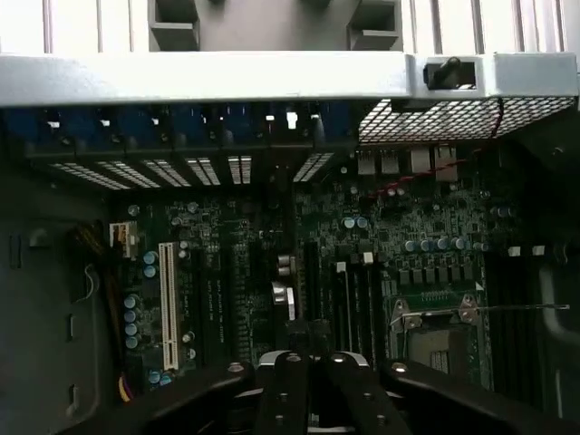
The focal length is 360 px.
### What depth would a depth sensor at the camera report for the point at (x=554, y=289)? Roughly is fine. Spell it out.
twenty-eight centimetres

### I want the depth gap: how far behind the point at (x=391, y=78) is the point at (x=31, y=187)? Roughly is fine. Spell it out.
four centimetres

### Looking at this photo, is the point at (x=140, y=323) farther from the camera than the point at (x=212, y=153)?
yes

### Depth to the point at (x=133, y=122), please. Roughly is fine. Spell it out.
fourteen centimetres

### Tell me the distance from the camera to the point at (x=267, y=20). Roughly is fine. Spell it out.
twenty-nine centimetres

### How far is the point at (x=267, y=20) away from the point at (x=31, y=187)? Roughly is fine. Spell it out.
twenty-two centimetres

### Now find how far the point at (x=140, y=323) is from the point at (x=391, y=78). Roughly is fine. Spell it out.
twenty-two centimetres

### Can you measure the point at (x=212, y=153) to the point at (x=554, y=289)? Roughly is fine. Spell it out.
twenty-nine centimetres

